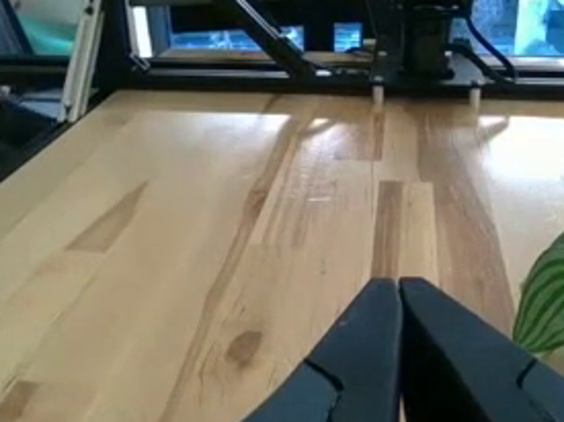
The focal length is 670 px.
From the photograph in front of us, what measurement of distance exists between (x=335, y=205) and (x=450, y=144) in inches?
6.49

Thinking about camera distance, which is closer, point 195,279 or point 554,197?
point 195,279

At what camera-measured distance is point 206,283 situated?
430 millimetres

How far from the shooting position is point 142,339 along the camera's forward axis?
0.384 metres

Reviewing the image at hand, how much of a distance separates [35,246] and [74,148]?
0.181 meters

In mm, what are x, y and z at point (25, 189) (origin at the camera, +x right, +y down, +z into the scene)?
(-207, -18, 561)

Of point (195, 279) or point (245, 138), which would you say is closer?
point (195, 279)

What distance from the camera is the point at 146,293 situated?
0.422 metres

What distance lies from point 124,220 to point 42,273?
0.078 meters

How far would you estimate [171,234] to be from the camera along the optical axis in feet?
1.592

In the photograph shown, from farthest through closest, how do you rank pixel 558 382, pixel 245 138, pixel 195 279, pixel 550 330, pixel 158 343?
pixel 245 138, pixel 195 279, pixel 158 343, pixel 550 330, pixel 558 382

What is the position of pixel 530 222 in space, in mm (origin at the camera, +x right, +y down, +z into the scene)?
(185, 8, 479)

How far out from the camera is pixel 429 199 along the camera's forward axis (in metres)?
0.516

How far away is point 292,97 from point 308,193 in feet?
0.787

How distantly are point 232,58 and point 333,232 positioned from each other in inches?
16.60

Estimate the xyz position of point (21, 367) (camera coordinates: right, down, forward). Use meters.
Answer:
(-0.137, 0.083, 0.369)

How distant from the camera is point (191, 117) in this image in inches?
27.67

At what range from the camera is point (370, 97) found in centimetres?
73.8

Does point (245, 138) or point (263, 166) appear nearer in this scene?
point (263, 166)

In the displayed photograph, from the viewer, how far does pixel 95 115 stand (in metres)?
0.718

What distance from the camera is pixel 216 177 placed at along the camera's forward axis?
571 mm

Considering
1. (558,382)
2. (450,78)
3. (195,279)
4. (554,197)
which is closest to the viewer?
(558,382)

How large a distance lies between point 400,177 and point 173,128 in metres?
0.249
